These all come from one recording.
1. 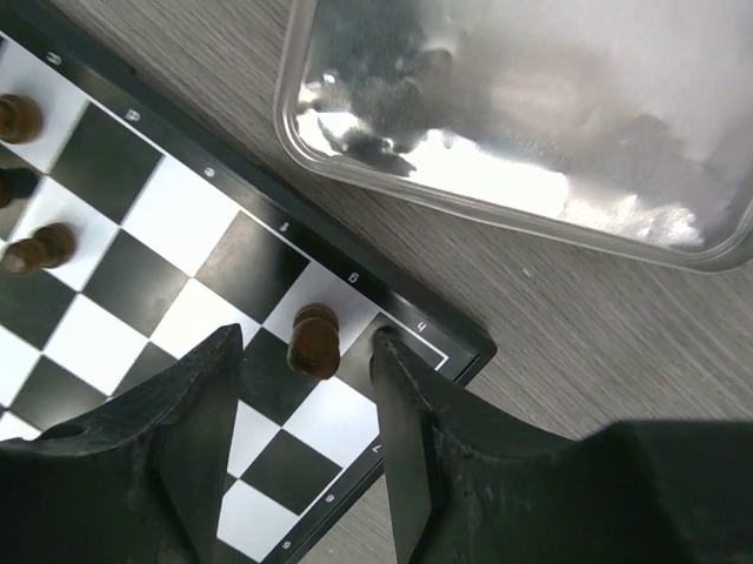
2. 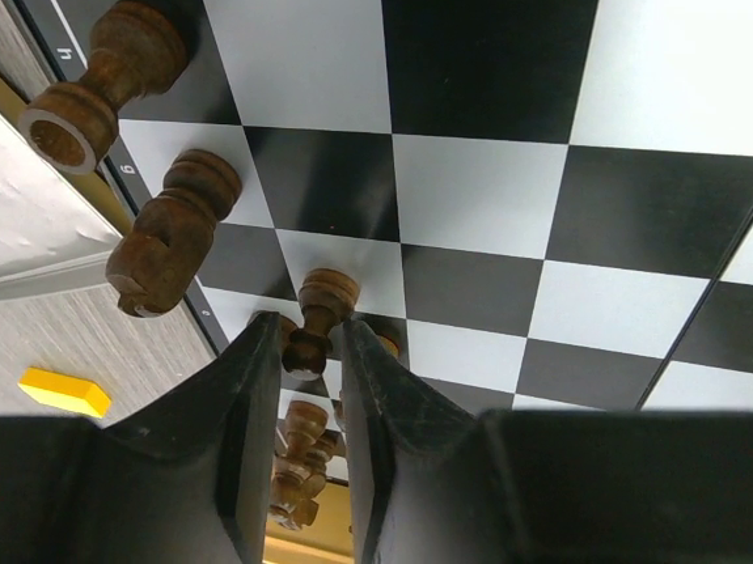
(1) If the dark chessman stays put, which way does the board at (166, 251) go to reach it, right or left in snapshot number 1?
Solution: Right.
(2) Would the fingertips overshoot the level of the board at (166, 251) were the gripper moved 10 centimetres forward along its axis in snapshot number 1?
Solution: Yes.
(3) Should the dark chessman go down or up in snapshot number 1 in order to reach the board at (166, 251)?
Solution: Up.
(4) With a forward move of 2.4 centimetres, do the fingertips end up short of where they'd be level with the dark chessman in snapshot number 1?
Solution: No.
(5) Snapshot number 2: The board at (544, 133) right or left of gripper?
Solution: Right.
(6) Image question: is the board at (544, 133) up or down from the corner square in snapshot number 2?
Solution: Down.
